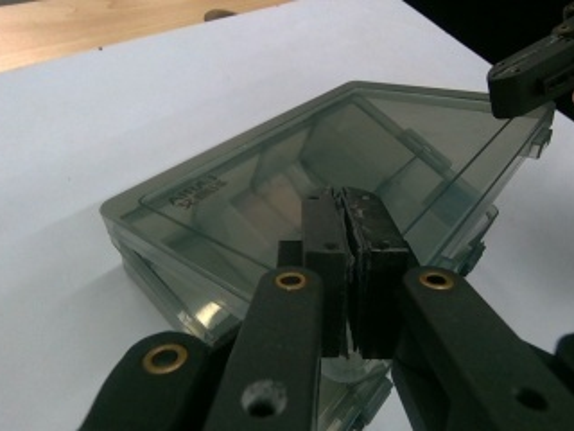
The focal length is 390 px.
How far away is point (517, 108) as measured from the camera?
182mm

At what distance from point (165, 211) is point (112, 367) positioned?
76 mm

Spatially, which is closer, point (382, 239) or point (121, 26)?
point (382, 239)

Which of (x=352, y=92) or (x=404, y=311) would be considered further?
(x=352, y=92)

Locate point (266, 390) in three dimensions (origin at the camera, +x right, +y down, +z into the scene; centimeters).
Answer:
(-0.3, 2.3, 5.1)

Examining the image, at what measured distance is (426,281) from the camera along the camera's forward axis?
0.073m

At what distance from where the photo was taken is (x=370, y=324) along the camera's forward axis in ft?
0.273

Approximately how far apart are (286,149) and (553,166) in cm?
29.6

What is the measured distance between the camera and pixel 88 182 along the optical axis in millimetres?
232

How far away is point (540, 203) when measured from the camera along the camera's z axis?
33.8cm

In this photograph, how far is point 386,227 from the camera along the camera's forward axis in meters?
0.088

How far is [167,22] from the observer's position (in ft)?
1.245

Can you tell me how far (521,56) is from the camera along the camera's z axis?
0.606 ft

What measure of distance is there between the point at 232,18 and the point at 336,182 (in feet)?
0.750

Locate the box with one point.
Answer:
[275,216]

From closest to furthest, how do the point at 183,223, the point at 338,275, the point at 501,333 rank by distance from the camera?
1. the point at 501,333
2. the point at 338,275
3. the point at 183,223

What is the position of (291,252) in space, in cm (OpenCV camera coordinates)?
(0.1, 0.9, 9.2)

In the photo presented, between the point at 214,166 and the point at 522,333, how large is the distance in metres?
0.227
